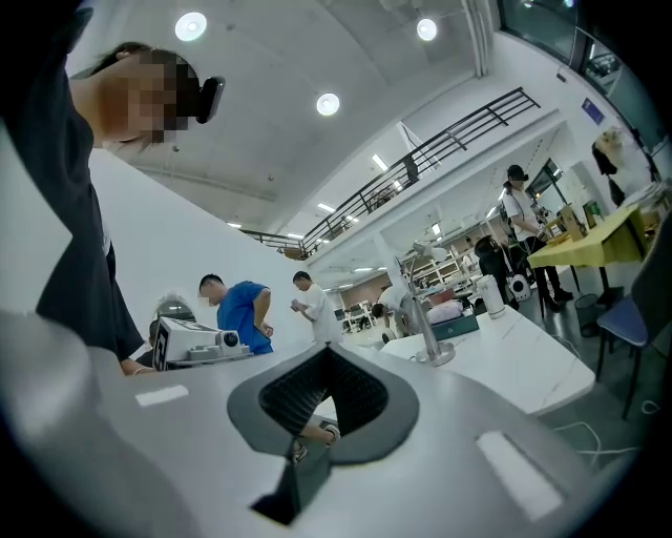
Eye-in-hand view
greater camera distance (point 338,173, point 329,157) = Point 338,173.
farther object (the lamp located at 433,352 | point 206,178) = Point 206,178.
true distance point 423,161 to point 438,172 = 78 cm.
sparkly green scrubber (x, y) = Sparkly green scrubber not found.
